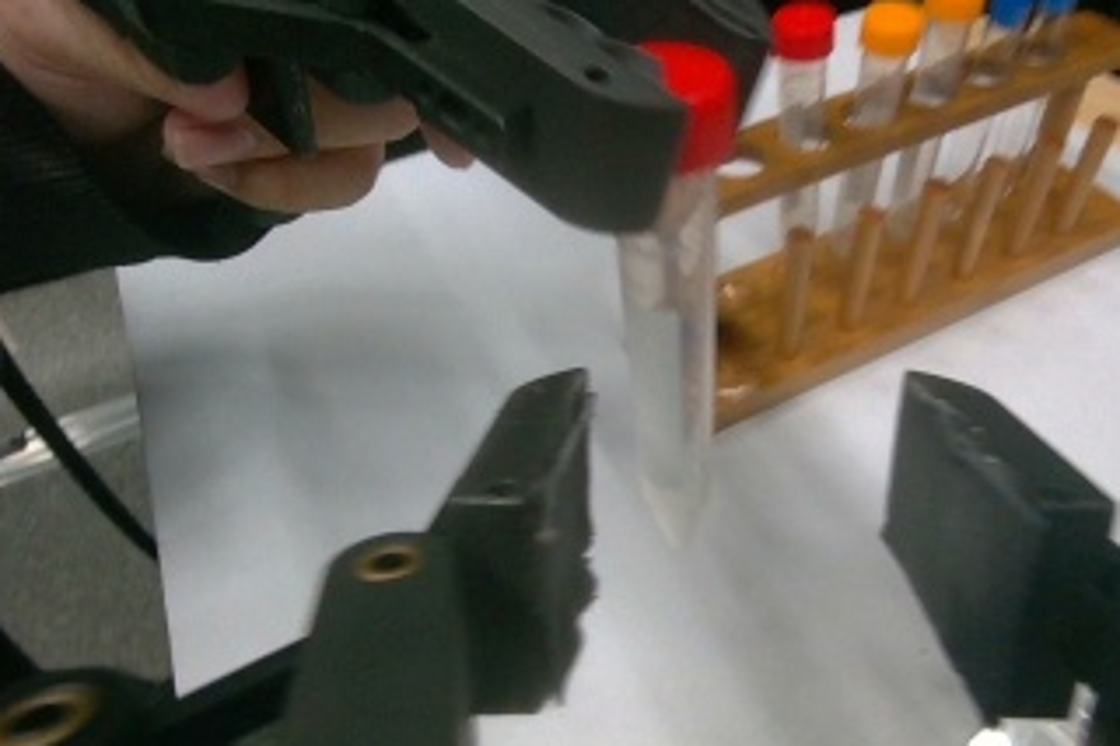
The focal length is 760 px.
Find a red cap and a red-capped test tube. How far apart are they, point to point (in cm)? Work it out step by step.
Red cap: pixel (698, 68), depth: about 10.9 cm
Red-capped test tube: pixel (666, 257), depth: about 11.7 cm
Offset in the image plane: about 2.6 cm
Depth offset = 11.7 - 10.9 = 0.8 cm
Total distance = sqrt(offset in the image plane^2 + depth offset^2) = sqrt(2.6^2 + 0.8^2) = 2.7 cm
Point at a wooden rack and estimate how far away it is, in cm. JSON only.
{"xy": [974, 257], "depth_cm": 32.2}
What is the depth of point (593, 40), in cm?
9.7
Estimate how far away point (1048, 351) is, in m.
0.32
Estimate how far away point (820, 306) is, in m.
0.32
